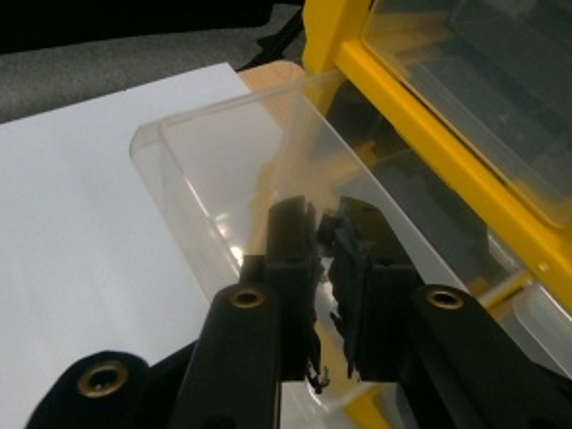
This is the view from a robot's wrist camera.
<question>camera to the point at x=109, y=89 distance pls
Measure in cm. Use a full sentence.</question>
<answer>The point at x=109, y=89 appears at a camera distance of 120.6 cm.</answer>
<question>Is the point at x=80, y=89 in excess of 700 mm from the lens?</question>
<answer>Yes.</answer>
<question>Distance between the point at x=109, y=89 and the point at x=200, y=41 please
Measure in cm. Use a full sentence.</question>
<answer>The point at x=109, y=89 and the point at x=200, y=41 are 35.7 cm apart.</answer>
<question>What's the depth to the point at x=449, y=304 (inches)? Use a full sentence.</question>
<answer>The distance between the lens and the point at x=449, y=304 is 2.9 in.</answer>
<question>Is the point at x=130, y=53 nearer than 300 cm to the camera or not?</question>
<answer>Yes.</answer>
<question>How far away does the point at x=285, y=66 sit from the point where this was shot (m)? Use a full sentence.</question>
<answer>Seen from the camera, the point at x=285, y=66 lies at a depth of 0.540 m.</answer>
